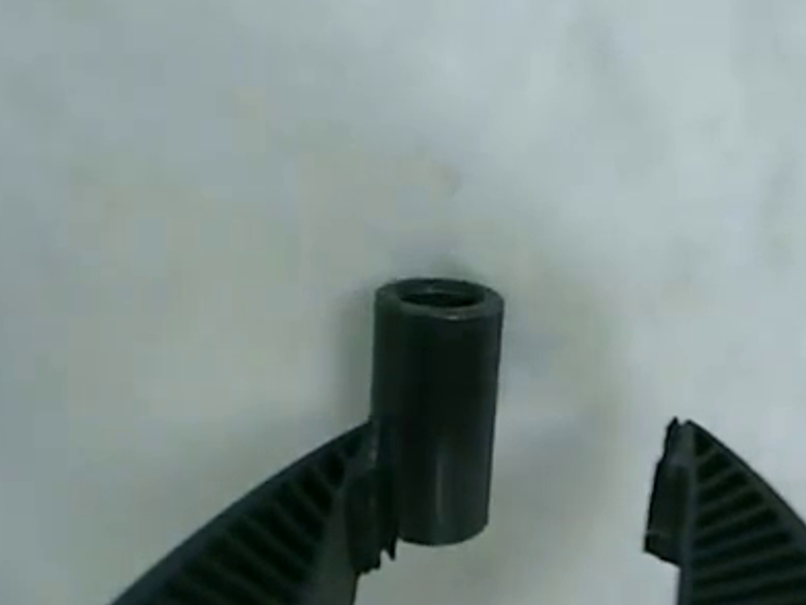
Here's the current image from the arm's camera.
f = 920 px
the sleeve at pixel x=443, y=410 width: 0.7 in.
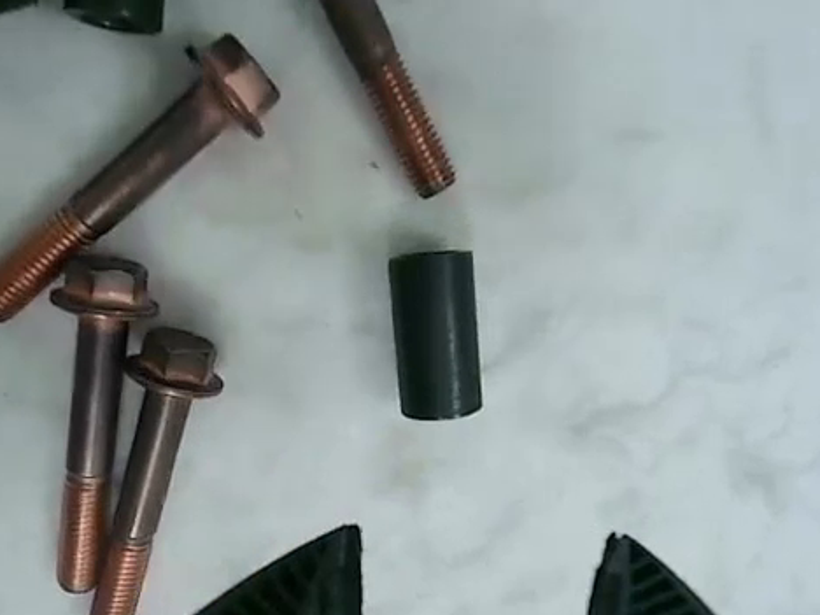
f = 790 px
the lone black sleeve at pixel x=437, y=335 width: 0.7 in.
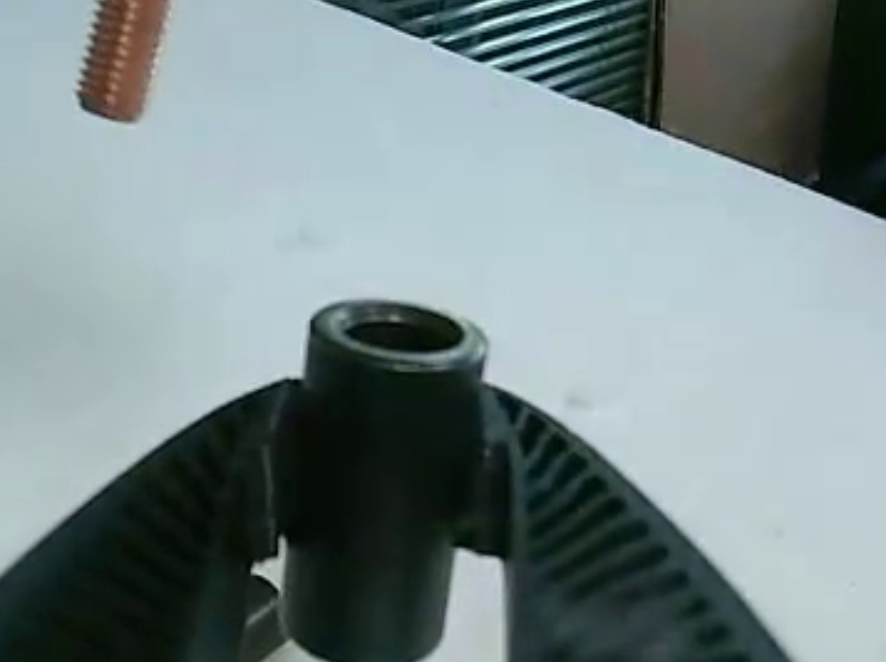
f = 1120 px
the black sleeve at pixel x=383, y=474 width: 0.9 in.
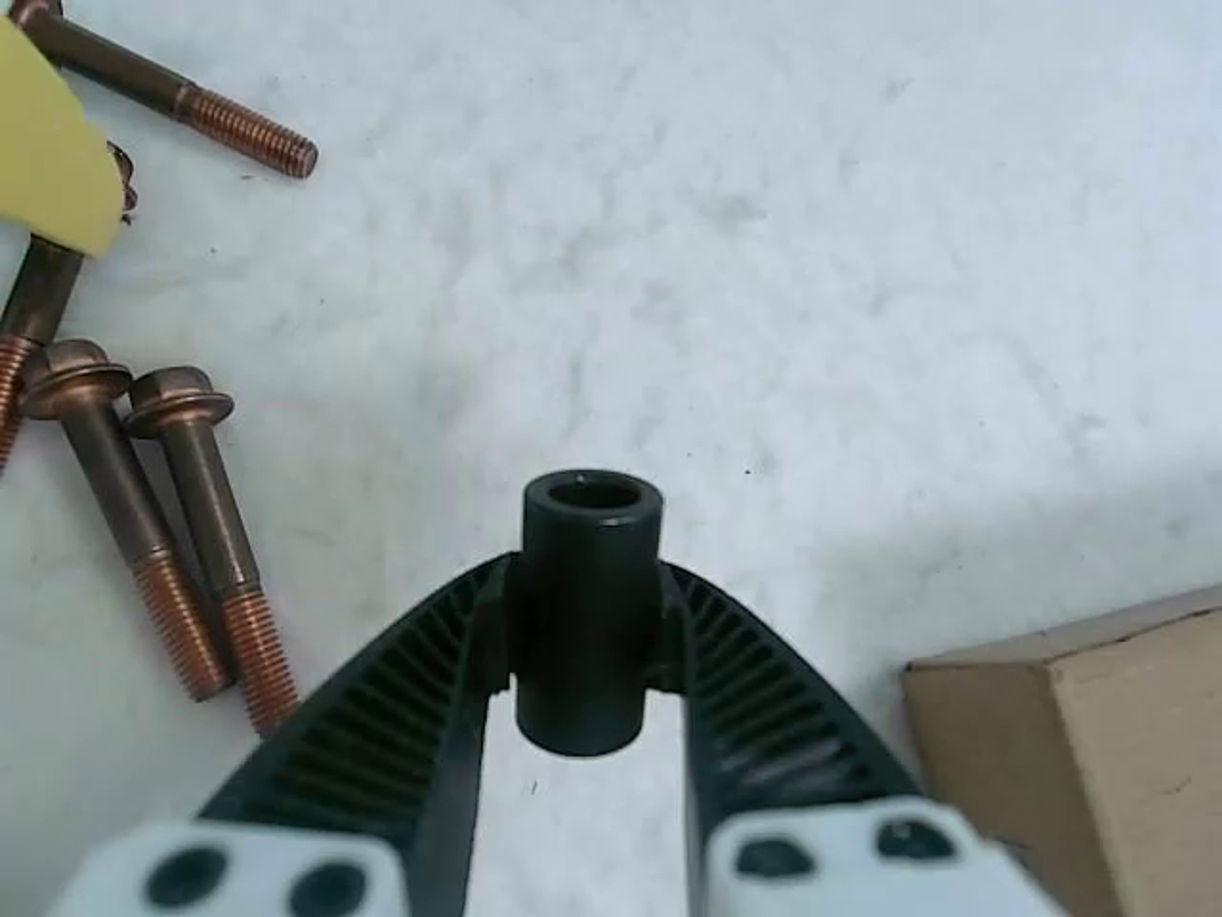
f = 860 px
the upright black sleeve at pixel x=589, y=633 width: 0.9 in.
